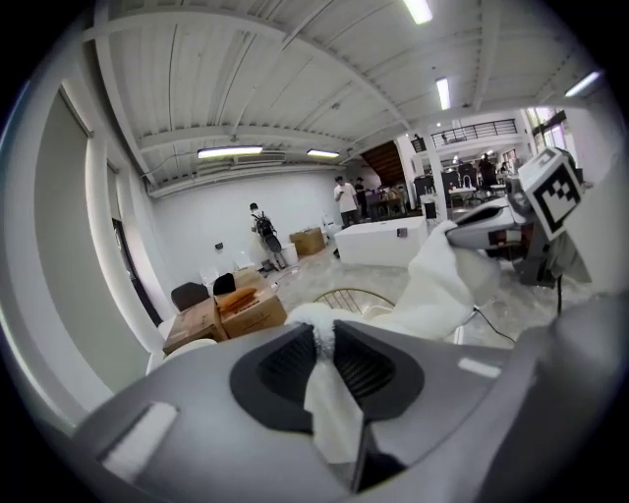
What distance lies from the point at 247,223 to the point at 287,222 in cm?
116.1

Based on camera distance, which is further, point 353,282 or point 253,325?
point 353,282

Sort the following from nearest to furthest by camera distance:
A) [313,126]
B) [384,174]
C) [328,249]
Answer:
[313,126] → [328,249] → [384,174]

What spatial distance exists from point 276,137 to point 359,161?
4263 mm

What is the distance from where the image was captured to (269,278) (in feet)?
9.876

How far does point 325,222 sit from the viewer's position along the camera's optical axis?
16.572 ft

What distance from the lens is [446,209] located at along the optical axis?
3239mm

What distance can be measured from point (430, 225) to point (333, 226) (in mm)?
2885

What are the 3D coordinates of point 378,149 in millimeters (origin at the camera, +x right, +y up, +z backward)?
(2144, 3449, -4367)

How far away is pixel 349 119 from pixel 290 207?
2755 mm

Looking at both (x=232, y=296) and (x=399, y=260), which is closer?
(x=232, y=296)

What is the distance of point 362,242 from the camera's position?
226.7cm

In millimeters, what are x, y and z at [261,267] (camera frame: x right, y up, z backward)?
(-1428, -499, -3643)

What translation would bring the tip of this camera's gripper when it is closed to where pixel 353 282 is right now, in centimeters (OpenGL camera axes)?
(48.8, -41.8, -186.4)

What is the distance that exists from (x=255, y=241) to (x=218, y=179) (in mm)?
1691

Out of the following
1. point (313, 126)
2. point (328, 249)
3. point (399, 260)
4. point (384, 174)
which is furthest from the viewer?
point (384, 174)

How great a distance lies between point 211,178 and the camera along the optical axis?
8.336ft

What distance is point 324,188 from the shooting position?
5162mm

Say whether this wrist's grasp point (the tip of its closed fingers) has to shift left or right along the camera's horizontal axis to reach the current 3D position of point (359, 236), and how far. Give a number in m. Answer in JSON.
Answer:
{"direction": "right", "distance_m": 0.651}

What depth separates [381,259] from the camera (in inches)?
83.73

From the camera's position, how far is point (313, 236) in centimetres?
386.8

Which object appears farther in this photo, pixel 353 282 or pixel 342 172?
pixel 342 172

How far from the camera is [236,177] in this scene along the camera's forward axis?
125.55 inches

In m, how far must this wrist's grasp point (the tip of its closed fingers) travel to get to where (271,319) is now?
1.366

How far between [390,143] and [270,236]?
479.9 centimetres

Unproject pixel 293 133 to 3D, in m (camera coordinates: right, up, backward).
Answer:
(-0.478, 2.299, -2.475)

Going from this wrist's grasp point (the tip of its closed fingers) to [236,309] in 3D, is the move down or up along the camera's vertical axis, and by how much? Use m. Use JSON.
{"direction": "down", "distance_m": 0.502}
